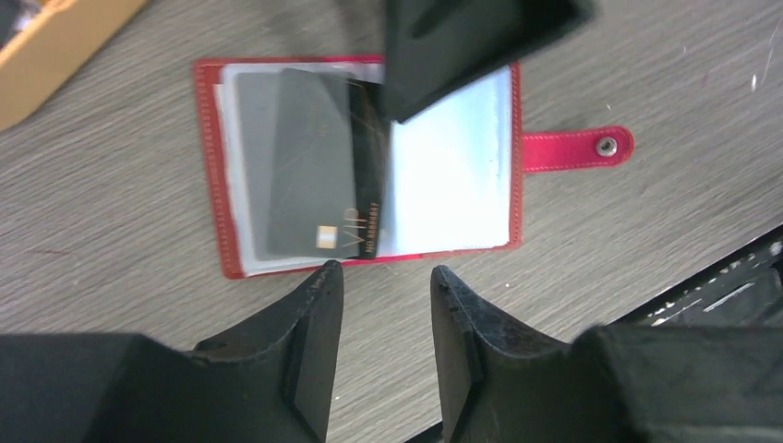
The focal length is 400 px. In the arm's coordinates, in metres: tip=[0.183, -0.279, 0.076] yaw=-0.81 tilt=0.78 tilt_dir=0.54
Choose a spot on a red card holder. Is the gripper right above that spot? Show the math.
Red card holder: at (599, 147)
Spot straight below the gripper: (365, 248)
Gap right in the image ≈ 0.132 m
Gap up in the image ≈ 0.051 m
Image right, in the arm's axes = (cos(yaw), sin(yaw)) = (cos(-0.81), sin(-0.81)) = (0.689, -0.724)
Image up, in the arm's axes = (-sin(yaw), cos(yaw)) = (0.724, 0.689)
Move = gap right × image right + gap up × image up = 0.132 × (0.689, -0.724) + 0.051 × (0.724, 0.689) = (0.128, -0.060) m
Target = tip + move = (0.183, -0.279) + (0.128, -0.060) = (0.311, -0.339) m
Length of the move = √(0.128² + (-0.060)²) = 0.141 m
Lined up (within 0.02 m)? 0.141 ≥ 0.02, so no
